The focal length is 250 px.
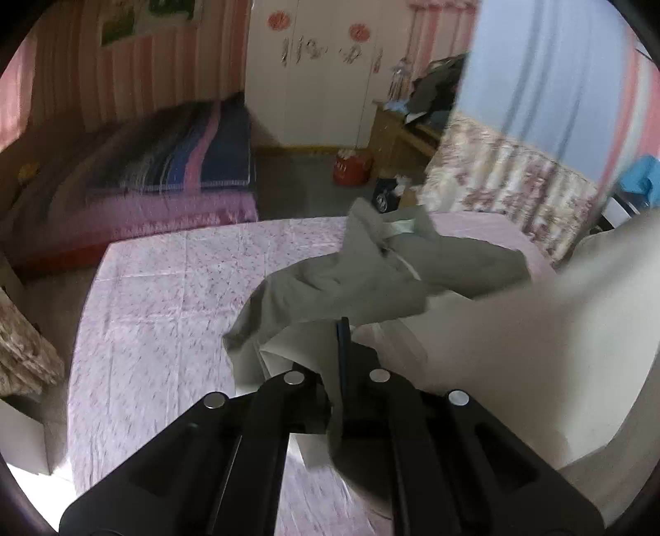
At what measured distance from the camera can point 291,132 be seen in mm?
2322

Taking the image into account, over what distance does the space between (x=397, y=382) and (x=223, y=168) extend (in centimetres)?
121.3

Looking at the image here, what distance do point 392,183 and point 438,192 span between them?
1.078m

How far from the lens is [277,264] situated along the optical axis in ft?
1.269

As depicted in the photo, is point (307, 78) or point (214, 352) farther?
point (307, 78)

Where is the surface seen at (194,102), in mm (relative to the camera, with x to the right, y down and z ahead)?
(-1509, -1779, 2104)

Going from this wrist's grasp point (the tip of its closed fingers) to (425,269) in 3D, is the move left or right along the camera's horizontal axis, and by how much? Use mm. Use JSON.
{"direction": "right", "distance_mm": 146}

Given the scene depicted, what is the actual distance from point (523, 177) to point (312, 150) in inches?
90.18

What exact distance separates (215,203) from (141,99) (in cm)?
242.5

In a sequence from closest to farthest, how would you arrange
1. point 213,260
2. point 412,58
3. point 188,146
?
point 213,260 < point 188,146 < point 412,58

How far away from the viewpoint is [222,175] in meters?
1.039

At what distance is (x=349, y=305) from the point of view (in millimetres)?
309

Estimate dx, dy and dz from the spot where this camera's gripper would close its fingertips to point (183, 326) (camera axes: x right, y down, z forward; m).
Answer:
(-0.193, 0.048, 0.157)

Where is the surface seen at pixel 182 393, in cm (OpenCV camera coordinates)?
(-17.0, 14.9, 22.7)

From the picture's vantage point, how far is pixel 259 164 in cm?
221.6

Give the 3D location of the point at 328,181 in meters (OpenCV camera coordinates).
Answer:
(-0.017, -0.713, 2.129)

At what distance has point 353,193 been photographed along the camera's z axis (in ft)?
6.662

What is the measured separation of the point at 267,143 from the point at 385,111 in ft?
4.070

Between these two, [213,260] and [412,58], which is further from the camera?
[412,58]

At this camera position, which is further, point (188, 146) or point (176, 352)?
point (188, 146)

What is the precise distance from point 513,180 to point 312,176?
179.6 cm

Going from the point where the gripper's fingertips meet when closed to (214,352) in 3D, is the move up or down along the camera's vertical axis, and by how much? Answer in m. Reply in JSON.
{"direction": "down", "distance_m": 0.073}

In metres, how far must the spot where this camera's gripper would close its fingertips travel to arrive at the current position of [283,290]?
0.212

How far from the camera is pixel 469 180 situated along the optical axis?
53.8cm

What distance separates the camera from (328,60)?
1.847 meters

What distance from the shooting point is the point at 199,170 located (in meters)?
1.017

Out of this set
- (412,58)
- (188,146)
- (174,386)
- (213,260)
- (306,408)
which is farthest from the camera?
(412,58)
